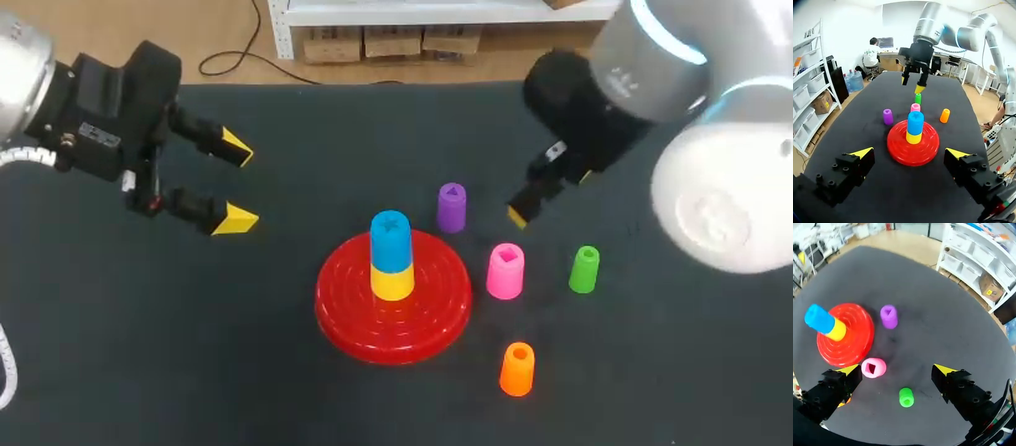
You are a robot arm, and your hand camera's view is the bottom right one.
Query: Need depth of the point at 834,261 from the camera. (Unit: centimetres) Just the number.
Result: 34.4
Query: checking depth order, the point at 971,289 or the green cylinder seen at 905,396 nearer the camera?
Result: green cylinder seen at 905,396
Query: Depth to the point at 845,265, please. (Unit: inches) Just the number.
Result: 12.6
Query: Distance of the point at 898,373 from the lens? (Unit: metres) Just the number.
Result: 0.205
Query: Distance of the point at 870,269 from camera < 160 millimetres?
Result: Nope.
